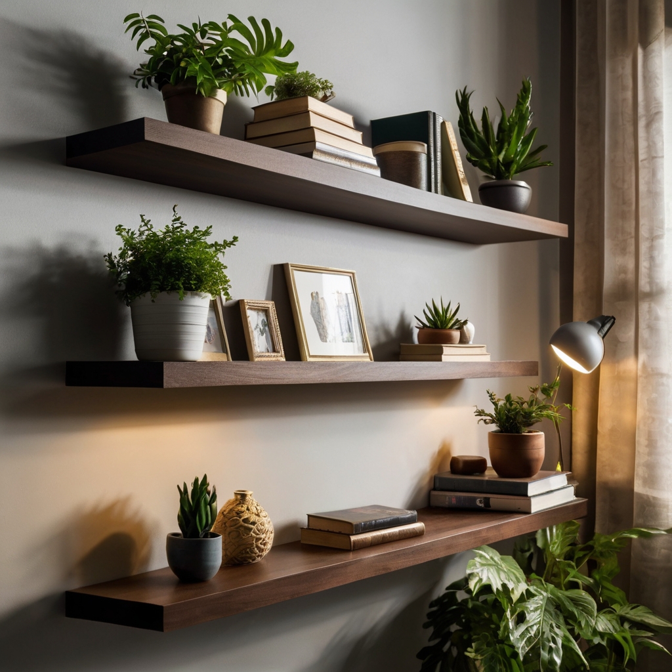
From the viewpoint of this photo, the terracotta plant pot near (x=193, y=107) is 2.10 m away.
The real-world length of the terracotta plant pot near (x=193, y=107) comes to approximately 0.11 m.
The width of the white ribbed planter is 0.14 m.
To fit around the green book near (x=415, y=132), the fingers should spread 0.15 m.
